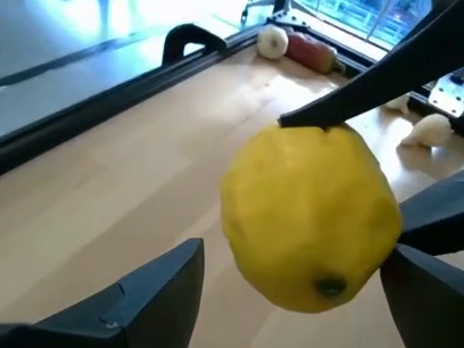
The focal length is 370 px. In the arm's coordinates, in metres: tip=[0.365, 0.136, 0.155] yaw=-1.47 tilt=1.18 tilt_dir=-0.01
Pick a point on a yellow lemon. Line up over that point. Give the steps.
Yellow lemon: at (311, 216)
Spot straight below the gripper: (285, 256)
Gap right in the image ≈ -0.003 m
Gap up in the image ≈ -0.007 m, ignoring height (the point only appears above the landing spot because of the viewpoint)
Image right, in the arm's axes = (cos(yaw), sin(yaw)) = (cos(-1.47), sin(-1.47)) = (0.101, -0.995)
Image up, in the arm's axes = (-sin(yaw), cos(yaw)) = (0.995, 0.101)
Move = gap right * image right + gap up * image up = -0.003 * (0.101, -0.995) + (-0.007) * (0.995, 0.101) = (-0.007, 0.002) m
Target = tip + move = (0.365, 0.136) + (-0.007, 0.002) = (0.358, 0.138) m
Distance to move = sqrt((-0.007)^2 + 0.002^2) = 0.007 m
Lined up before the move (within 0.02 m)? 0.007 < 0.02, so yes
